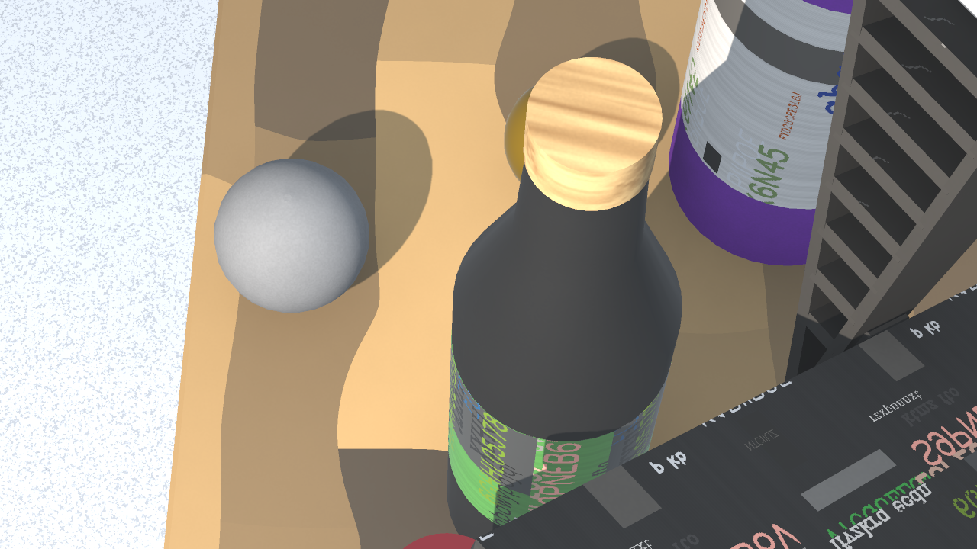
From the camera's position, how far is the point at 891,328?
1.143ft

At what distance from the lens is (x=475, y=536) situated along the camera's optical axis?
0.633m

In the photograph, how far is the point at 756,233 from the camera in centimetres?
68.2

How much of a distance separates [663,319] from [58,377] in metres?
0.973

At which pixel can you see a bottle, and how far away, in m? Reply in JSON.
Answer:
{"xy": [562, 306], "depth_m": 0.498}

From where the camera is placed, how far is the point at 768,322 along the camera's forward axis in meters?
0.688

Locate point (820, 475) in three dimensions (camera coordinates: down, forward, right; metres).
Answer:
(0.031, 0.316, 0.051)

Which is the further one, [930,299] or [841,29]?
[930,299]

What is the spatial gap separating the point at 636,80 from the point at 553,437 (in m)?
0.121

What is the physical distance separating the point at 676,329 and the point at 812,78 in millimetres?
106

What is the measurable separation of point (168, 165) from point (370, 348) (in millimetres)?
858

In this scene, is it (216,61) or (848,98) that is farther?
(216,61)

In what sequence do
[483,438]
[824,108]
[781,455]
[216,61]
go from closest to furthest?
1. [781,455]
2. [483,438]
3. [824,108]
4. [216,61]

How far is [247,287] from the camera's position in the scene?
656 mm

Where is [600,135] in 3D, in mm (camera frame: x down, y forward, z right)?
(-31, 450, 25)

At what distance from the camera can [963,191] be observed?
0.315 m

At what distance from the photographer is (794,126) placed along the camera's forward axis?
24.40 inches

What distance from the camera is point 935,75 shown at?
1.035ft
